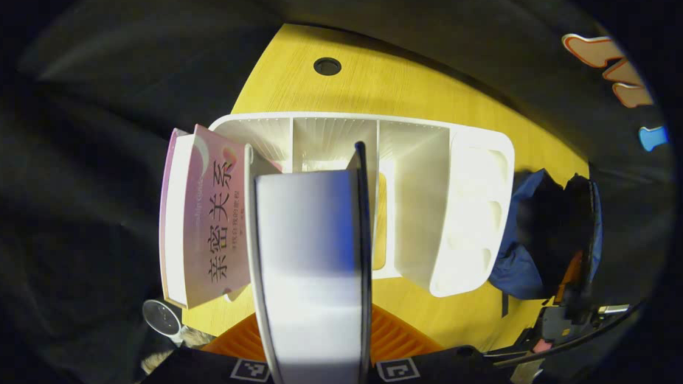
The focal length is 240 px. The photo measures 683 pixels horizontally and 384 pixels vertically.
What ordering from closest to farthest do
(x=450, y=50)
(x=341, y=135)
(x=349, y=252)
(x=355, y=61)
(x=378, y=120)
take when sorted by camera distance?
(x=349, y=252), (x=378, y=120), (x=341, y=135), (x=450, y=50), (x=355, y=61)

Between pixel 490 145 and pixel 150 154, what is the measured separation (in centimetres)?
69.5

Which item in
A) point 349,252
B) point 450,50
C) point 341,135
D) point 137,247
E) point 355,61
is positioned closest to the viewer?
point 349,252

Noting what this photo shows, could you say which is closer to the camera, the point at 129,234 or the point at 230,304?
the point at 230,304

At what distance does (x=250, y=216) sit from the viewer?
0.226 ft

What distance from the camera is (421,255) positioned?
0.992 ft

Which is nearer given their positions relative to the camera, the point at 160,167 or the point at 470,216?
the point at 470,216

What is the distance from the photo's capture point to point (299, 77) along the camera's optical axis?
15.92 inches

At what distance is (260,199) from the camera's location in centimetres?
7.1

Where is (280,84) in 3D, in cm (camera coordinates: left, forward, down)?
(11.2, 39.7, -23.5)

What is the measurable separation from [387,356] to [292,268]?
0.07 metres

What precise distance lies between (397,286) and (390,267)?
4.9 cm

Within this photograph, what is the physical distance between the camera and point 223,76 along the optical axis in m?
0.48

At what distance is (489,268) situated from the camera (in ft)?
0.89

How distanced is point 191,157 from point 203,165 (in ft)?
0.05

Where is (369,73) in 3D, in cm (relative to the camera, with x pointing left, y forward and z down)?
(-6.1, 42.7, -27.6)

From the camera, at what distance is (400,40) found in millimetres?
364

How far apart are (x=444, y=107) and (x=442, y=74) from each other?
10.5cm

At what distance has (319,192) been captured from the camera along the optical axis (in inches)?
2.83

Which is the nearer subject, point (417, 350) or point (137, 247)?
point (417, 350)

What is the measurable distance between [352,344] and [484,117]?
58.2cm

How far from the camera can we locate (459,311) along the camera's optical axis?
0.43m

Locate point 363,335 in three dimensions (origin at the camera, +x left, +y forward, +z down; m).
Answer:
(-0.009, 0.068, 0.056)
